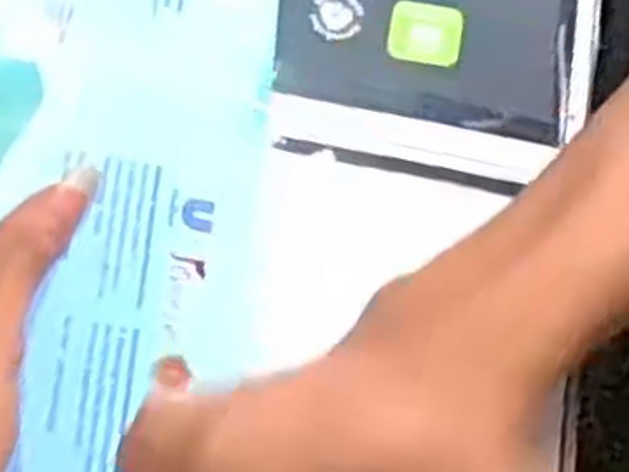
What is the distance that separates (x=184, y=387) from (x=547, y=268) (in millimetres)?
121

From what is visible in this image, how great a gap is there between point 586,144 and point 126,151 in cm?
14.3

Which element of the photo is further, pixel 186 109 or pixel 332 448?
pixel 186 109

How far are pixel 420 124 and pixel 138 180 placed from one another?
0.346ft

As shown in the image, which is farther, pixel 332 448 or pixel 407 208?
pixel 407 208

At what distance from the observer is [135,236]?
1.149ft

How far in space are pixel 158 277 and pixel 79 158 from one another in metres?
0.05

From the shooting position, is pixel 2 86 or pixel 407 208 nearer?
pixel 2 86

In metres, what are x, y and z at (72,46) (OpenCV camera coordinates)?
(-0.081, -0.063, 0.352)

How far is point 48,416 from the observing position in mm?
333

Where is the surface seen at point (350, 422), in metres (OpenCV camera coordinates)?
(0.007, 0.038, 0.232)

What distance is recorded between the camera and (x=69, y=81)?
35.0 cm

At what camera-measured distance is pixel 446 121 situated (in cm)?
39.6

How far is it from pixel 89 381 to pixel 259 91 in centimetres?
11.3

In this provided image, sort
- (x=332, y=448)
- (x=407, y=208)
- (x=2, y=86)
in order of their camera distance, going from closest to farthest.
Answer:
(x=332, y=448) → (x=2, y=86) → (x=407, y=208)

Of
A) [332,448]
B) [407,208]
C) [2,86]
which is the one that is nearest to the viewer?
[332,448]

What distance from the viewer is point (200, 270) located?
355mm

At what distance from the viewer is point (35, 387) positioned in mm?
335

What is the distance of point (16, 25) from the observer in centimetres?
35.0

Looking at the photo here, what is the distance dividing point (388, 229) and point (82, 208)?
4.13 inches

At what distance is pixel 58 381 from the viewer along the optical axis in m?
0.34

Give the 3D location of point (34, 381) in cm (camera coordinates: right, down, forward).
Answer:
(-8.7, 4.6, 33.5)

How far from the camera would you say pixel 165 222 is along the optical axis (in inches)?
13.91
